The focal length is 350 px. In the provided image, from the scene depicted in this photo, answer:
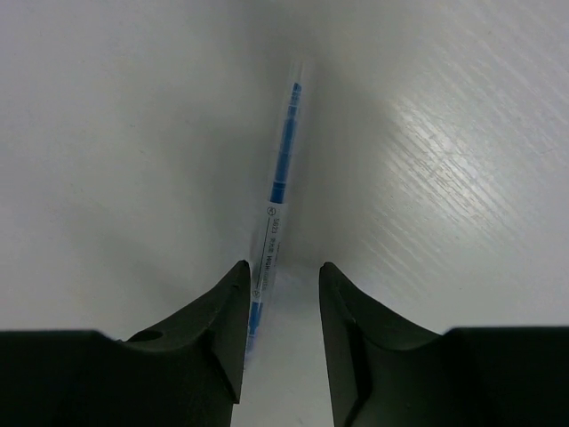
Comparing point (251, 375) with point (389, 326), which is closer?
point (389, 326)

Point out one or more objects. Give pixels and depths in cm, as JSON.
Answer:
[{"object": "blue pen", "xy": [280, 178], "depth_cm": 14.2}]

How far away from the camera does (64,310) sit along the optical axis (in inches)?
7.33

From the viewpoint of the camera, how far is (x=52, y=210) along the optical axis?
0.165 metres

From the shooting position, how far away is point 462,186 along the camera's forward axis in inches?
5.27

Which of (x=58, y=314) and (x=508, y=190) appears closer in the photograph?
(x=508, y=190)

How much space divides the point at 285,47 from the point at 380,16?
0.034 meters

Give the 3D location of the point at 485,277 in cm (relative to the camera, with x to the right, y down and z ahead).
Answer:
(8.2, 2.5, 14.5)

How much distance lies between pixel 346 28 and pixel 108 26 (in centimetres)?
9.0

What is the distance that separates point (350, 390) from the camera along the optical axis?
0.077 m

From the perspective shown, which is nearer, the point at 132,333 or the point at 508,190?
the point at 508,190

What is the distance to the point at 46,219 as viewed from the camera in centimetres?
16.7

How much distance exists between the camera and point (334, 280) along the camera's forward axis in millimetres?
117

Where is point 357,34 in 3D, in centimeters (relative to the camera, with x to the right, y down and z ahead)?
(2.3, -6.4, 12.1)

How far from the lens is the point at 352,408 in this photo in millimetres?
75

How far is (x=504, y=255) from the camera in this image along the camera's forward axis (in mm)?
141

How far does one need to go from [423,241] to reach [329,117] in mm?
63

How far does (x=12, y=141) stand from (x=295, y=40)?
133 millimetres
